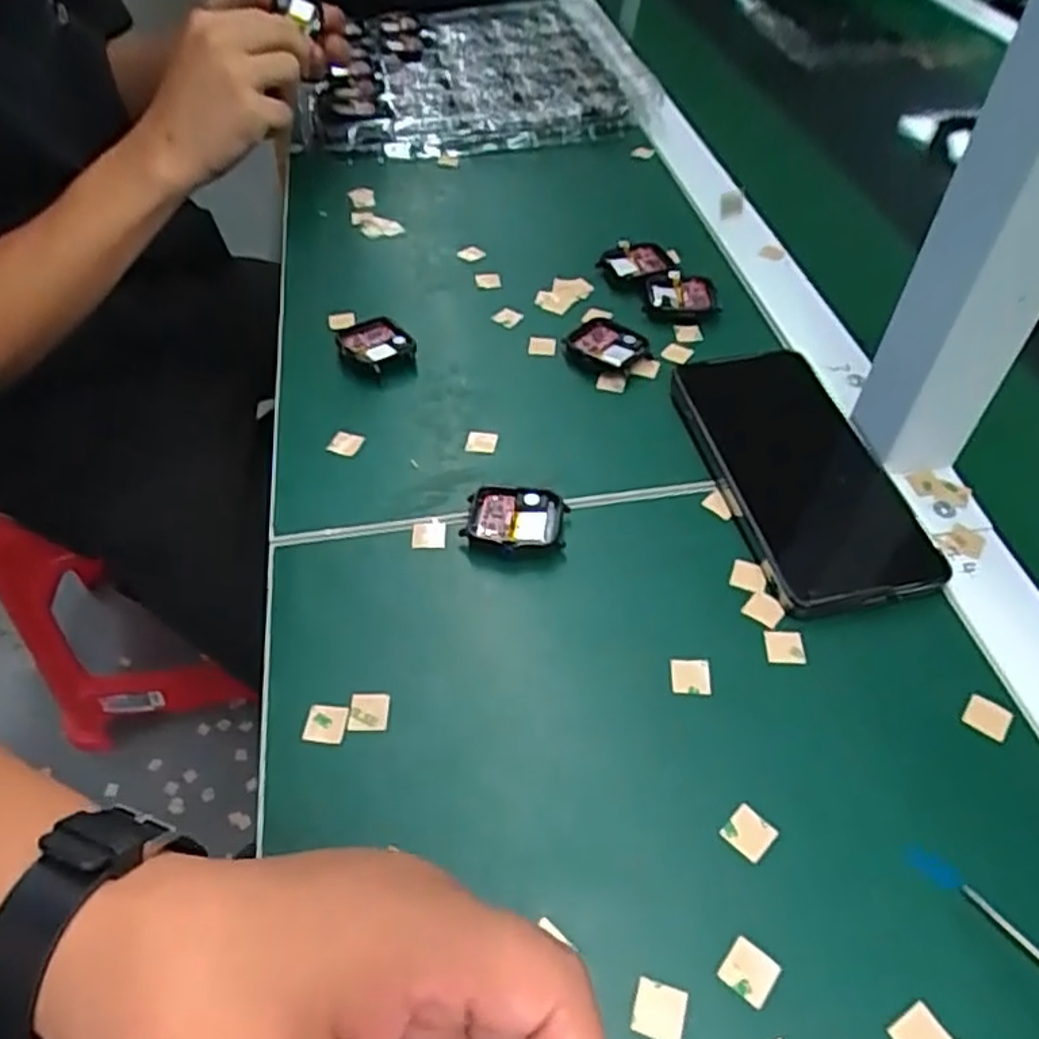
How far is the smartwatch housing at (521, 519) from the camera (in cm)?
37.9
